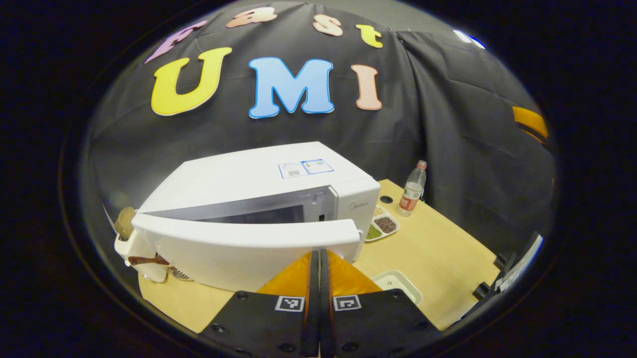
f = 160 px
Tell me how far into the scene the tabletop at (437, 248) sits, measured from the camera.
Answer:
36.6 cm.
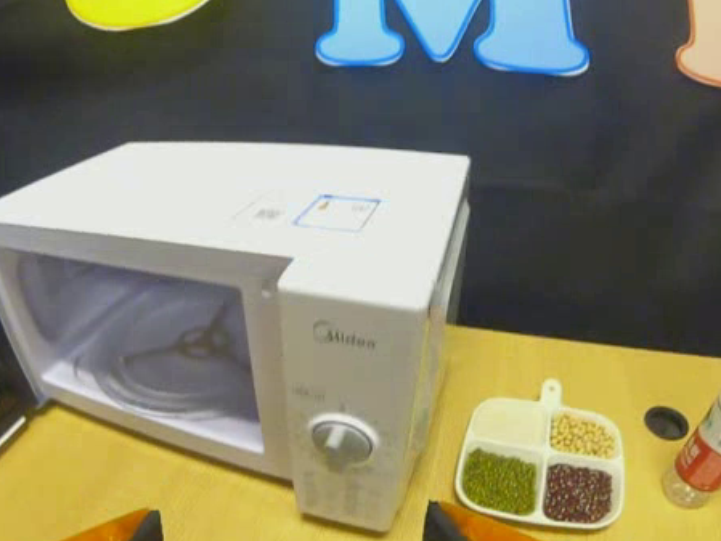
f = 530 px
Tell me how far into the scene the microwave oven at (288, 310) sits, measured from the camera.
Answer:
26.6 cm.
